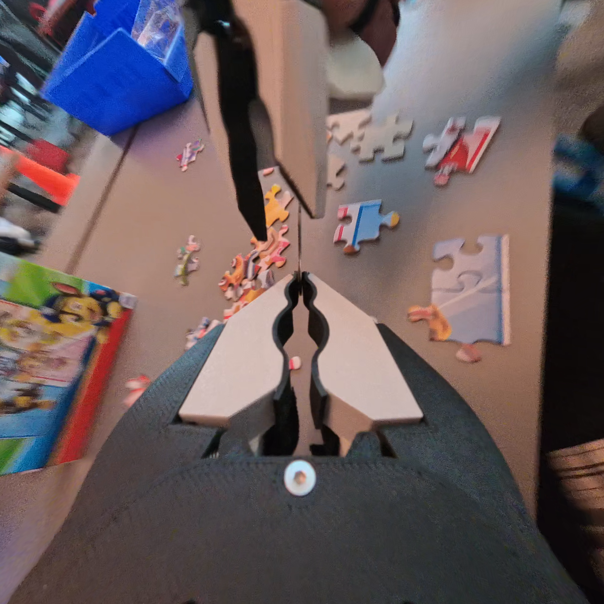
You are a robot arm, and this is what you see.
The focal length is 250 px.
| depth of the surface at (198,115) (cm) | 37.9 |
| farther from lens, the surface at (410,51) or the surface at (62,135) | surface at (62,135) |
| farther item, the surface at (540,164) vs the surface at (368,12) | surface at (540,164) |
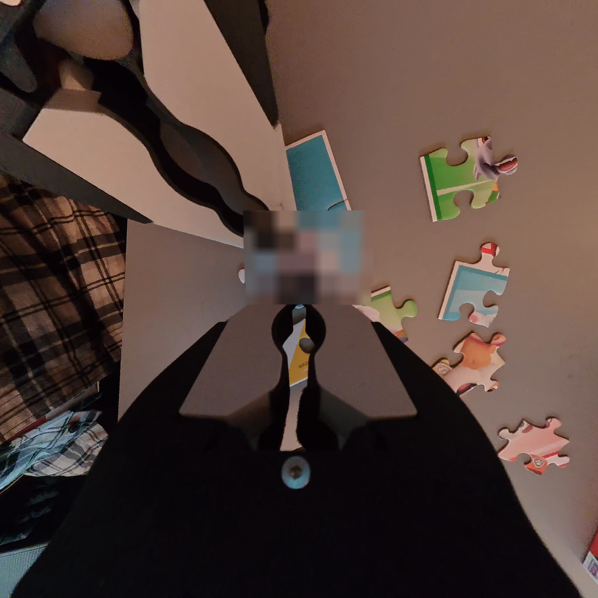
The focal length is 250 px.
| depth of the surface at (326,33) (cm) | 12.8 |
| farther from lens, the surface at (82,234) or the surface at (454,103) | surface at (82,234) |
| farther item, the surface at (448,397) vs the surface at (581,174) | surface at (581,174) |
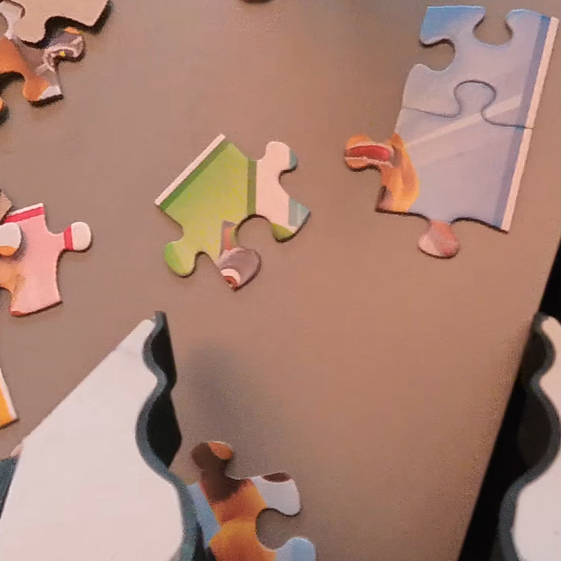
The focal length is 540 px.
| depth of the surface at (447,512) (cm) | 13.2 |
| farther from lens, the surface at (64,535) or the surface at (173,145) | surface at (173,145) |
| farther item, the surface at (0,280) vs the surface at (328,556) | surface at (0,280) |
